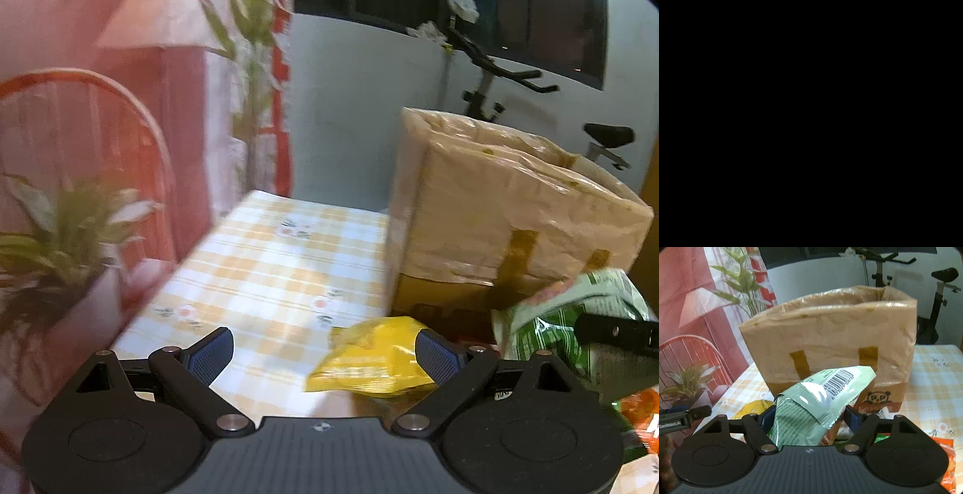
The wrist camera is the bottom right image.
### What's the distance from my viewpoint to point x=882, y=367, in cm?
It's 19.3 centimeters away.

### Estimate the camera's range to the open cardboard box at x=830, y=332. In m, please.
The open cardboard box at x=830, y=332 sits about 0.186 meters away.

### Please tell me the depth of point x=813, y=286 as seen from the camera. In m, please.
That's 1.113 meters.

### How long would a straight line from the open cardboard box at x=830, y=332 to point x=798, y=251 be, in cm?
They're about 143.9 centimeters apart.

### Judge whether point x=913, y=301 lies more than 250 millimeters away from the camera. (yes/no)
No.

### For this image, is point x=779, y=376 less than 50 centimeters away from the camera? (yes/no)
Yes.

